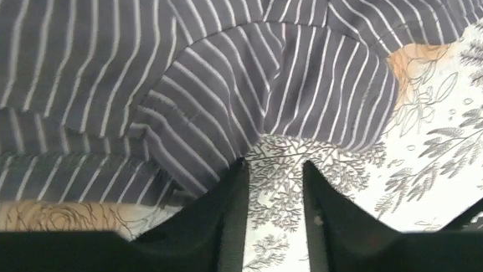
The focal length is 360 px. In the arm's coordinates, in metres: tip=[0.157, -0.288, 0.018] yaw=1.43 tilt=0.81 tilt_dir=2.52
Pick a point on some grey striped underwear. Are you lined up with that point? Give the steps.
Grey striped underwear: pixel (148, 39)
Spot straight below the gripper: (266, 159)
Offset right in the picture ≈ -0.048 m
Offset up in the picture ≈ 0.051 m
Picture right, in the arm's axes = (cos(yaw), sin(yaw)) = (cos(1.43), sin(1.43)) = (0.140, 0.990)
Picture up, in the arm's axes = (-sin(yaw), cos(yaw)) = (-0.990, 0.140)
Move = offset right · picture right + offset up · picture up = -0.048 · (0.140, 0.990) + 0.051 · (-0.990, 0.140) = (-0.057, -0.040) m
Target = tip + move = (0.157, -0.288) + (-0.057, -0.040) = (0.100, -0.328) m
Distance to move = √((-0.057)² + (-0.040)²) = 0.070 m
Lined up (within 0.02 m)? 0.070 ≥ 0.02, so no
